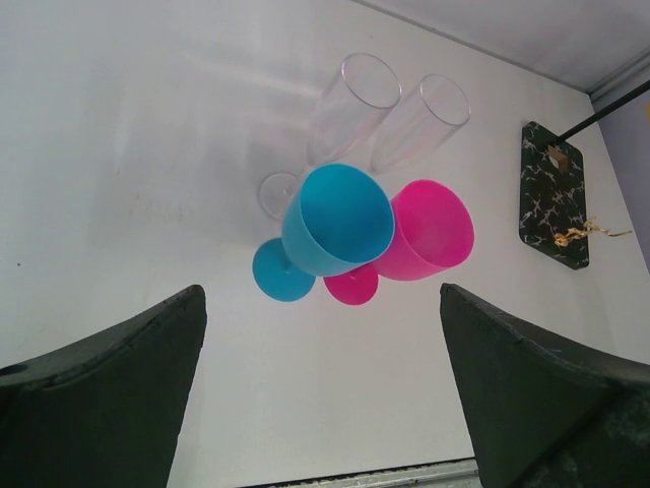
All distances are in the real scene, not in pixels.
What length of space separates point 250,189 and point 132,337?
0.385 m

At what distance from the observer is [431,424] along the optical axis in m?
0.458

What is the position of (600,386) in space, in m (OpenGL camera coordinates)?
(0.043, -0.023, -0.062)

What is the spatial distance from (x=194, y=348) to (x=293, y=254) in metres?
0.198

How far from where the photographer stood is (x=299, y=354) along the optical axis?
1.389 feet

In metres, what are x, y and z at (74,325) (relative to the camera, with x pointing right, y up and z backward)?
(-0.226, -0.072, -0.349)

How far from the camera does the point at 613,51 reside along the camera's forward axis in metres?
0.840

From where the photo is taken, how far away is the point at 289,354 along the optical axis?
0.419 metres

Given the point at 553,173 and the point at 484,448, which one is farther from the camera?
the point at 553,173

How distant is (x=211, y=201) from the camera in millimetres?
442

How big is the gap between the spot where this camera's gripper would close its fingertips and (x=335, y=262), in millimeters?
148

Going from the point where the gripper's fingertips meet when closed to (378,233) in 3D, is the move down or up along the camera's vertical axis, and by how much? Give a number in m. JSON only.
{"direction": "up", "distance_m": 0.028}

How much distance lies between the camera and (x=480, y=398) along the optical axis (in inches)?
4.35

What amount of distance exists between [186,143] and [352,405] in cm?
34.8

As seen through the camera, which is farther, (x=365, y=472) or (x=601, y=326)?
(x=601, y=326)

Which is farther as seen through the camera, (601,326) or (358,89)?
(601,326)

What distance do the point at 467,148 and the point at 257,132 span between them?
0.361 metres

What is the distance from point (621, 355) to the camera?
2.097ft

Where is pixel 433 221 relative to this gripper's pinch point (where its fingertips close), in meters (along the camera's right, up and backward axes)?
(0.104, 0.041, -0.235)

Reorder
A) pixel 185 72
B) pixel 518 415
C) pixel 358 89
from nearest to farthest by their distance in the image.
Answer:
1. pixel 518 415
2. pixel 358 89
3. pixel 185 72

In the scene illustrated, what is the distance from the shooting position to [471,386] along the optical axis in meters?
0.117

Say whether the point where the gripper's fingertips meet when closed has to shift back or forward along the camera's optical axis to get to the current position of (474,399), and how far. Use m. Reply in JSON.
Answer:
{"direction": "back", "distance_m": 0.034}

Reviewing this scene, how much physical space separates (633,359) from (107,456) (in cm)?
80.6

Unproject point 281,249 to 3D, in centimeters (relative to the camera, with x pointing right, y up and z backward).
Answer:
(-5.3, -0.6, -45.4)

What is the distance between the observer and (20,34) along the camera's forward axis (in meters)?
0.418

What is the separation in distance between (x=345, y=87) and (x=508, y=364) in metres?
0.247

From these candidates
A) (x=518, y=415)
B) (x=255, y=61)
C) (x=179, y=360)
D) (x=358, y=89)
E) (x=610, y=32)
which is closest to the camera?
(x=518, y=415)
